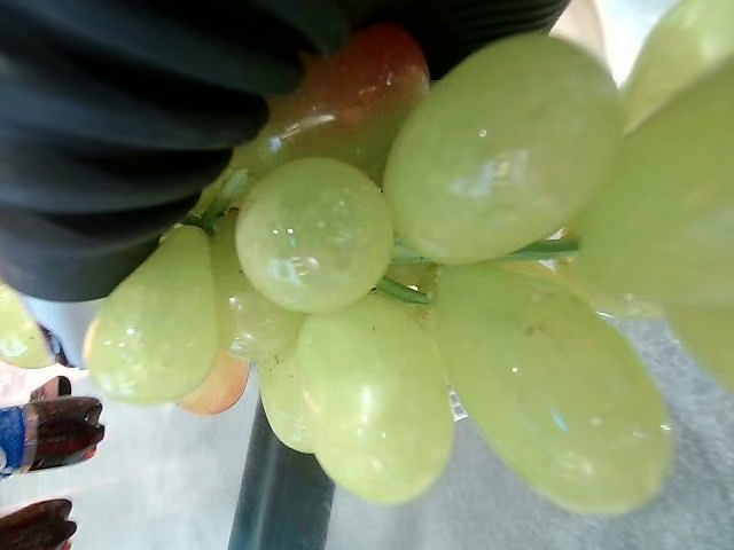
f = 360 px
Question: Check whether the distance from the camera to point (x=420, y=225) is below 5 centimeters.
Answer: No.

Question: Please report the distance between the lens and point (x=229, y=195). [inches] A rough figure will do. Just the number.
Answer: 3

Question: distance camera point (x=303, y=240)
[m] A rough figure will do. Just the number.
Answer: 0.06

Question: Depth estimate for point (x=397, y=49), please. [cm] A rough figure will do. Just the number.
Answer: 7

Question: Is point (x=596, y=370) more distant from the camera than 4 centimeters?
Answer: Yes.

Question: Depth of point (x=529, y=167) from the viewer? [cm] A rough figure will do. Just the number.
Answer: 6

